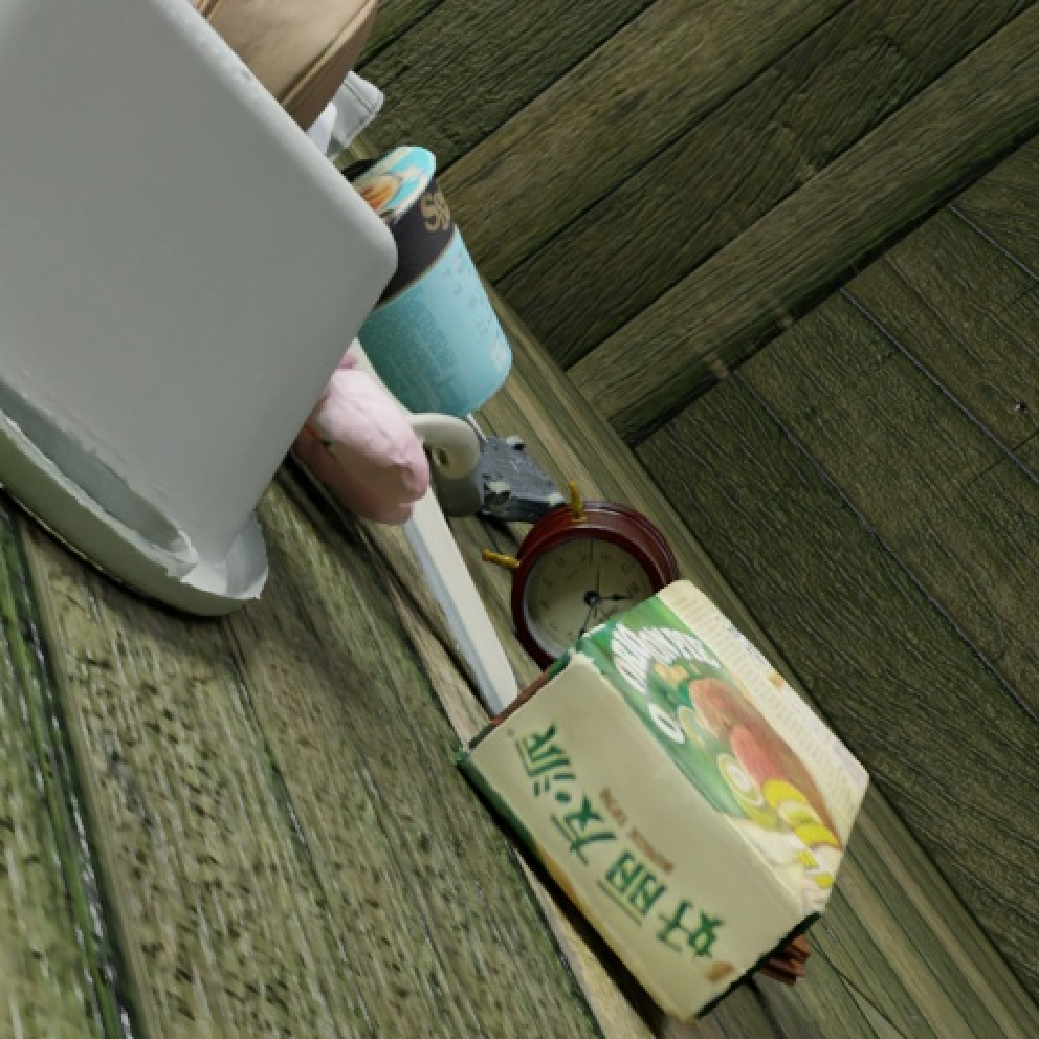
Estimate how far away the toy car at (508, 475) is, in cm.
112.8
